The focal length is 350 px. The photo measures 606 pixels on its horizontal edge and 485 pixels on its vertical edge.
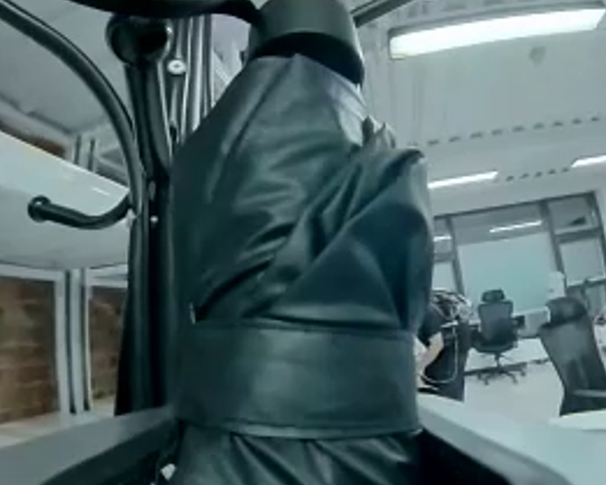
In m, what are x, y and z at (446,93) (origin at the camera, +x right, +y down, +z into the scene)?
(1.244, -1.269, 2.754)

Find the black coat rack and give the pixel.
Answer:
[154, 93]

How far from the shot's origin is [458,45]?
5.040 ft

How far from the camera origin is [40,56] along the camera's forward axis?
0.62 m

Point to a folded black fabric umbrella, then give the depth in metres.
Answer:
(286, 268), 0.078 metres

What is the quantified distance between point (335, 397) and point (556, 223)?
5635 mm

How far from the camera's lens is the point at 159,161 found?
0.630ft

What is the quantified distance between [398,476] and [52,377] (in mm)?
1126

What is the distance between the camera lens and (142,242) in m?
0.19

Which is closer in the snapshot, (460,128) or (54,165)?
(54,165)

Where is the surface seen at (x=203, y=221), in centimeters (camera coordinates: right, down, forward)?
(-2.7, -0.6, 9.2)

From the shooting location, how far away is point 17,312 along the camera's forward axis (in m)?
0.78

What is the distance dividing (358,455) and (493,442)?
0.03 meters

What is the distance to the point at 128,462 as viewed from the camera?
0.07 meters

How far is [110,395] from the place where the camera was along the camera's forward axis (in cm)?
107.5

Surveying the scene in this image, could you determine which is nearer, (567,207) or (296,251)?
(296,251)

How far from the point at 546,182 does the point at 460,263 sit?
169.5 centimetres

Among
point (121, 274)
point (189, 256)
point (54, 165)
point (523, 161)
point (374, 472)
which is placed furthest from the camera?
point (523, 161)

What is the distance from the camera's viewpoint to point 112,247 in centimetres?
62.4
